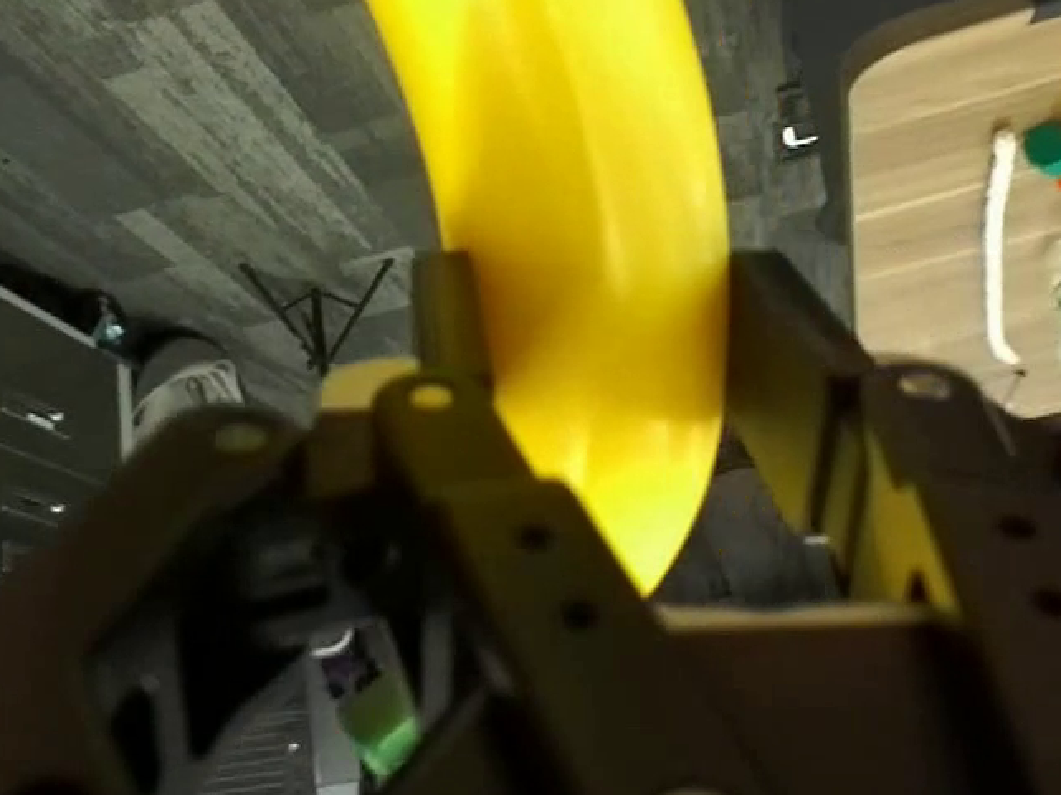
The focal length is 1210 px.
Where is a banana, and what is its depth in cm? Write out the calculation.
Position in the image: (511, 35)
Edges: (422, 149), (693, 37)
Size in the image = √((693 − 422)² + (149 − 37)²) = 293 px
True size ≈ 3.5 cm
Distance from the camera = focal length × true size ÷ size in the image = 1210 × 3.5 ÷ 293 = 14.5 cm
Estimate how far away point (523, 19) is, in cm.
13.6
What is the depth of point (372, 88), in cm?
202.4
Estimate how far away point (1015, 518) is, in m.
0.097
